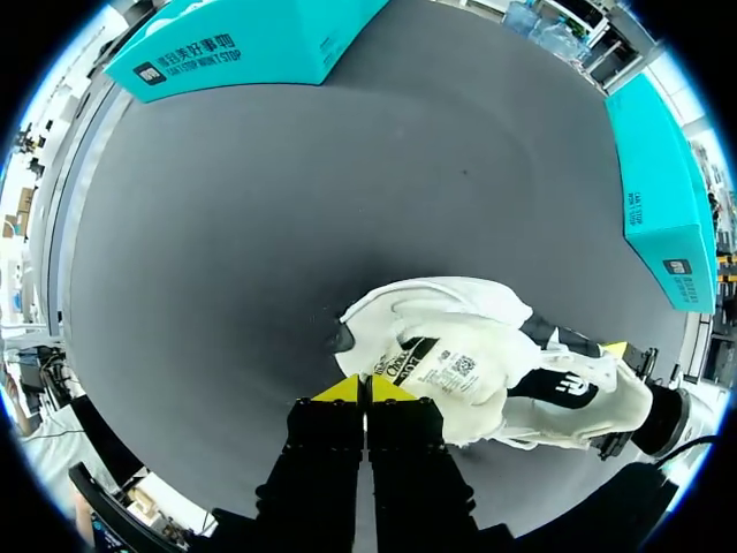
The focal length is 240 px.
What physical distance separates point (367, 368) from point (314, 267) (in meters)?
0.099

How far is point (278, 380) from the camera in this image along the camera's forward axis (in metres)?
0.195

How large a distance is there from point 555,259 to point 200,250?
0.346m

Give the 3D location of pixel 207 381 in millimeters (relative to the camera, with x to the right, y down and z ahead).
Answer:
(-164, 103, 197)

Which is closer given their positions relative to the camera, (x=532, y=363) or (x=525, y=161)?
(x=532, y=363)

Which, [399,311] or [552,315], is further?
[552,315]

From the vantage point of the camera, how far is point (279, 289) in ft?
0.634

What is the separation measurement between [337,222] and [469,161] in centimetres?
13.1

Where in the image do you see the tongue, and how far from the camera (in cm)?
[445, 368], 11.2 cm

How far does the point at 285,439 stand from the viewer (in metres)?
0.196

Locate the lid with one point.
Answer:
(229, 46)

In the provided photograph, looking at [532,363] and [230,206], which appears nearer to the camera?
[532,363]

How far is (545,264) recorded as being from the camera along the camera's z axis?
0.187 metres

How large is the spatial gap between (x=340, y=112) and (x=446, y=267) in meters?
0.174

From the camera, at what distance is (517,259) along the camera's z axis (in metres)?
0.187

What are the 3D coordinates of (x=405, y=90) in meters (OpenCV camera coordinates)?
(0.040, -0.193, 0.187)

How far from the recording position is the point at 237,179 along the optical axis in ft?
0.631

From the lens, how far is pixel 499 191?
0.613ft

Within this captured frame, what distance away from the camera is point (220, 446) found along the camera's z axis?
0.654 feet
